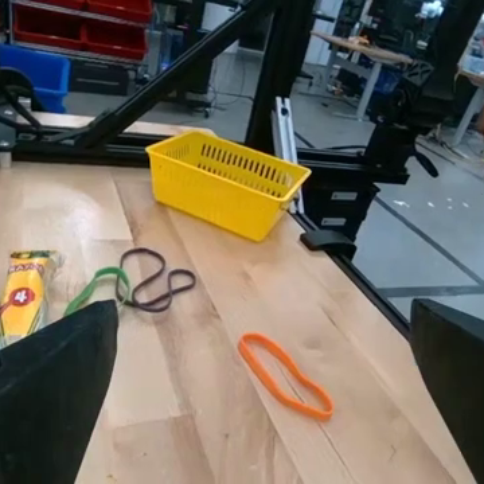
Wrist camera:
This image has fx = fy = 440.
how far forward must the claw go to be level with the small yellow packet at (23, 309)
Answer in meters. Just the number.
0.130
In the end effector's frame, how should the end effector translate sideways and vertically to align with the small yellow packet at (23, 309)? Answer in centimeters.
13.1 left, 6.7 down
